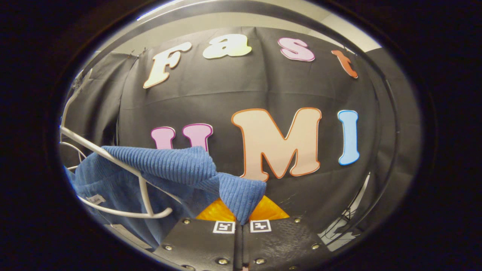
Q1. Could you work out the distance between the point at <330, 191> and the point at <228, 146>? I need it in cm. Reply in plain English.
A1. The straight-line distance between the point at <330, 191> and the point at <228, 146> is 55.4 cm.

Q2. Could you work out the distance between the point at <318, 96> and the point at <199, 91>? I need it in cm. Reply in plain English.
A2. The straight-line distance between the point at <318, 96> and the point at <199, 91> is 49.3 cm.

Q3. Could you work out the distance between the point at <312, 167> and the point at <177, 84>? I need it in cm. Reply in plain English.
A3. The straight-line distance between the point at <312, 167> and the point at <177, 84> is 69.9 cm.

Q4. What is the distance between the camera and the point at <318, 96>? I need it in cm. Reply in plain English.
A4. The point at <318, 96> lies at roughly 40.8 cm from the camera.

